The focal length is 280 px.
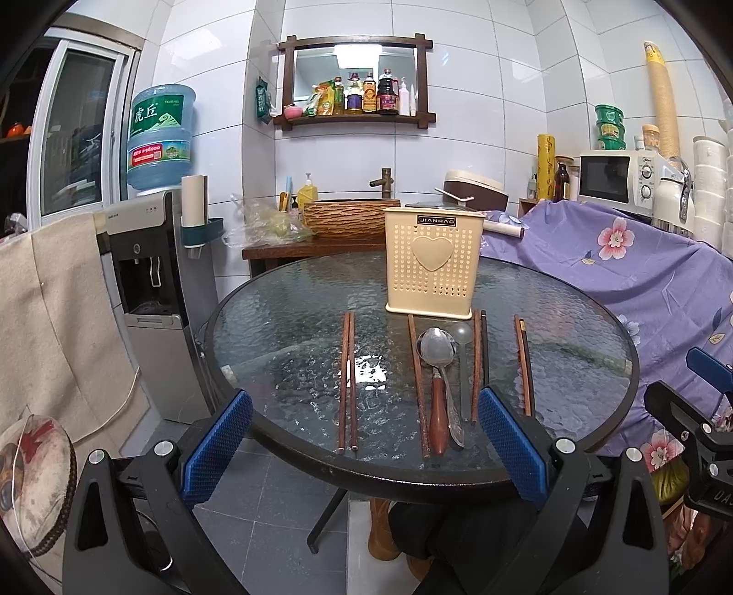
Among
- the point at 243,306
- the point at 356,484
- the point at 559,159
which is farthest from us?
the point at 559,159

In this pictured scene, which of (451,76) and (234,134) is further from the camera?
(451,76)

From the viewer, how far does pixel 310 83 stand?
1.068m

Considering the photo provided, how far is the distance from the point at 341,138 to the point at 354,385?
128.9cm

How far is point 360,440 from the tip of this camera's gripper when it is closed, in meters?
0.107

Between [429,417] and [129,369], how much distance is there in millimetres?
1176

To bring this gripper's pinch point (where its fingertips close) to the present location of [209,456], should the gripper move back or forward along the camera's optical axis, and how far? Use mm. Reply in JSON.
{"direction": "back", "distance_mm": 61}

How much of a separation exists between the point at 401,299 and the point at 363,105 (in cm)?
112.1

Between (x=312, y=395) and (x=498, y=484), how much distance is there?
0.186 meters

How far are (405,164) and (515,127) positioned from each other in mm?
686

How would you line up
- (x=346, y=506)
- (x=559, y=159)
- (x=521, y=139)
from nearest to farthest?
(x=346, y=506) < (x=559, y=159) < (x=521, y=139)

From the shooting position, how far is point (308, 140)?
1.188 meters

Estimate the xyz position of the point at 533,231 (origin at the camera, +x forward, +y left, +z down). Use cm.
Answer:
(89.3, -62.6, -28.7)

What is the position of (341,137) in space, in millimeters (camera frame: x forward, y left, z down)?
(1187, 121, -830)

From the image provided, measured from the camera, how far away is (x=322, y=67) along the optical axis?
1.030 m

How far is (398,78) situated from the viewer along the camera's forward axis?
3.460ft

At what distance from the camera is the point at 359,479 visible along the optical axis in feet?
0.576

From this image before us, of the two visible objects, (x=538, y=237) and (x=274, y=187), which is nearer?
(x=538, y=237)

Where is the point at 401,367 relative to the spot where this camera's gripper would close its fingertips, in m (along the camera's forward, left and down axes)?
(0.174, -0.039, 0.031)

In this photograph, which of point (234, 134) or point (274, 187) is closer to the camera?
point (234, 134)

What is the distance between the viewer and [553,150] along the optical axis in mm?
1006

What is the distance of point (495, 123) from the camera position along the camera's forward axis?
1.132 metres

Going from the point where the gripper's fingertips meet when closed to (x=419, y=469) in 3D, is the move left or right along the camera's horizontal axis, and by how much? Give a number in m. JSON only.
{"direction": "right", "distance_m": 0.040}

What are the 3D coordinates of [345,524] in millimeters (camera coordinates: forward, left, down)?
(668, 62, 658)

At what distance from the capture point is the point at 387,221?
0.380 m

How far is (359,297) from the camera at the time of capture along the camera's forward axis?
0.496 metres

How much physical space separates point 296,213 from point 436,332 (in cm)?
103.4
